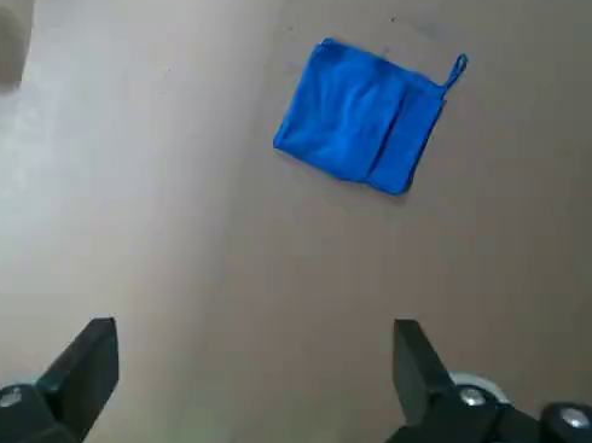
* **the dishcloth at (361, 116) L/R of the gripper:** right
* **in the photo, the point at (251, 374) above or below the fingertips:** below
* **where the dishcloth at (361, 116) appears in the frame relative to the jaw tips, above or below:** above
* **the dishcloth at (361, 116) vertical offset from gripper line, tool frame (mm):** up 59
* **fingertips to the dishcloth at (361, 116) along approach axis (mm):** 418
